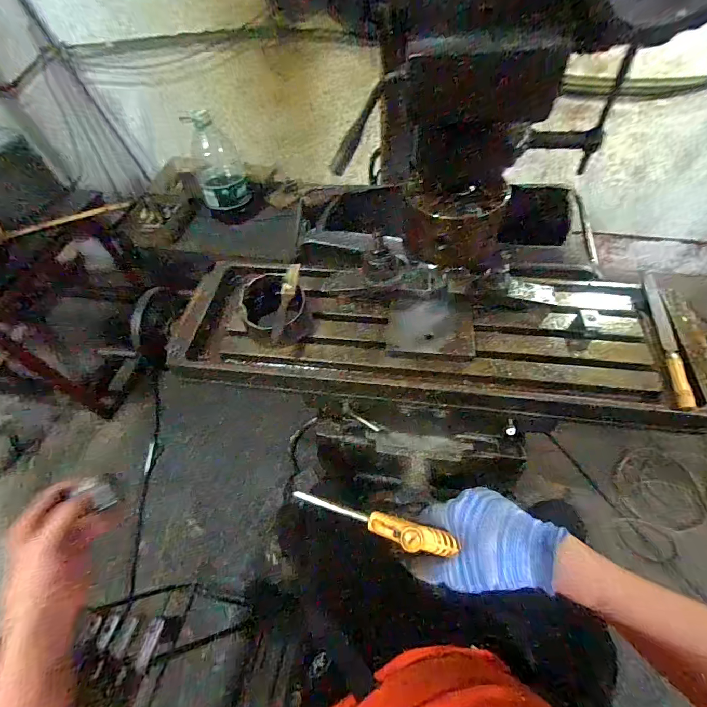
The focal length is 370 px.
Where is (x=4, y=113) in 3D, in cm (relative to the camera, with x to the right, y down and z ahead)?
(-143.7, -98.8, 154.3)

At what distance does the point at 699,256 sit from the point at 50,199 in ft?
8.842

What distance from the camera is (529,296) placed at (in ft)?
1.856

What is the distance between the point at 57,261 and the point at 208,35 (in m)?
1.033

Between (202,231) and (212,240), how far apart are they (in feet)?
0.169

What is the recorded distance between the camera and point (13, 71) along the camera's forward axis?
58.53 inches

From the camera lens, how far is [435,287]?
57.7 centimetres

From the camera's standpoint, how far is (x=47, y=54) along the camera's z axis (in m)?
1.495

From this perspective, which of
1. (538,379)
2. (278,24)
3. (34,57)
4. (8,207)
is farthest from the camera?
(34,57)

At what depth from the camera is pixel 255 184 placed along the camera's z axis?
4.820ft

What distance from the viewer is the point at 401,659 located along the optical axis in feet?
1.495

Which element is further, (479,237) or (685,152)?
(685,152)

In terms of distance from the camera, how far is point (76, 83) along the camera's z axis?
5.151 feet

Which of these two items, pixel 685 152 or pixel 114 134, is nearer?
pixel 685 152

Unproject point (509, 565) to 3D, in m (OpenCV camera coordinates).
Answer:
(0.130, 0.177, 0.300)

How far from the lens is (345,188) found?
747 mm

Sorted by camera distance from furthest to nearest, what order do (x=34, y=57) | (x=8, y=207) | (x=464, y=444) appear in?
1. (x=34, y=57)
2. (x=8, y=207)
3. (x=464, y=444)

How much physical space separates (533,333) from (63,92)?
6.895ft

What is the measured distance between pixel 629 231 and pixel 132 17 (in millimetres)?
2275

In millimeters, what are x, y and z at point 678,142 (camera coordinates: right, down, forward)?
(1251, -811, 1417)

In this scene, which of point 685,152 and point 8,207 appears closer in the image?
point 8,207

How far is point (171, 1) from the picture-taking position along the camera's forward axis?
1.389 meters

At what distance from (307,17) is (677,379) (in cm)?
155.8
